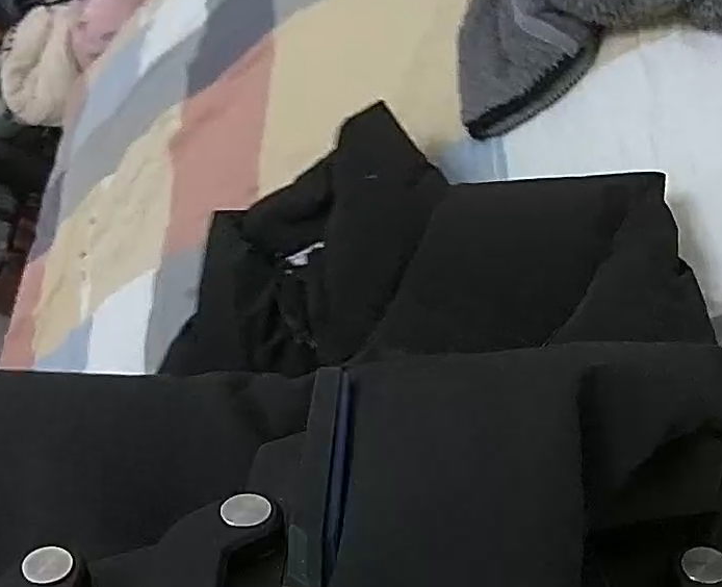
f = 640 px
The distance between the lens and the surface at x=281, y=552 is 8.4 centimetres.
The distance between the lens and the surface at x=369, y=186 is 36.5 centimetres.
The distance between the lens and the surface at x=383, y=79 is 50.0 centimetres.
